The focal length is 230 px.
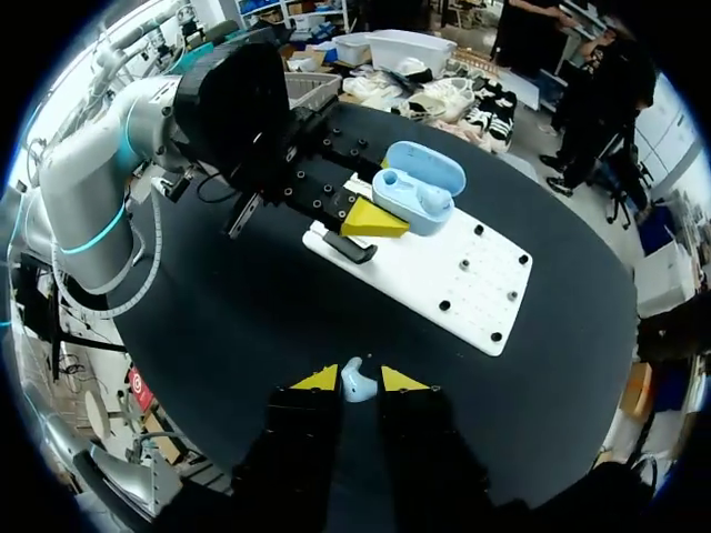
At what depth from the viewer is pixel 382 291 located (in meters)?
0.28

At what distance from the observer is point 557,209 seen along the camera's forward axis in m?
0.31

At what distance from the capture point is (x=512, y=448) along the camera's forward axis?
0.21 meters

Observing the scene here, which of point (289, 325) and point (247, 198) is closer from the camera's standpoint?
point (247, 198)

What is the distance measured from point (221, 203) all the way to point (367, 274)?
0.29 metres

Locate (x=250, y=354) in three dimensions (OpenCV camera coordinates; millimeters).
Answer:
(-142, 98, 269)

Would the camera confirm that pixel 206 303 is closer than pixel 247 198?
No

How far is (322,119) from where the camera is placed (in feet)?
0.44

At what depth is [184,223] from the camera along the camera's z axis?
0.34 metres

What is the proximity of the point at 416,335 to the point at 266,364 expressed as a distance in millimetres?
189

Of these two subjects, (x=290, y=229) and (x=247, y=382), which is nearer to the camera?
(x=247, y=382)

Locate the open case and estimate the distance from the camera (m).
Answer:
(418,189), 0.123 m

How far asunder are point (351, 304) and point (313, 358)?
80mm

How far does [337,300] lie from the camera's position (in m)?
0.28

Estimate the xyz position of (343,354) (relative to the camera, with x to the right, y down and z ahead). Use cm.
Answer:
(-2.0, 9.0, 26.6)

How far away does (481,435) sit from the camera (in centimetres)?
22.3

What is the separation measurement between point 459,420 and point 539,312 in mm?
188

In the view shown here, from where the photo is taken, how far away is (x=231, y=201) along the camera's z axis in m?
0.34
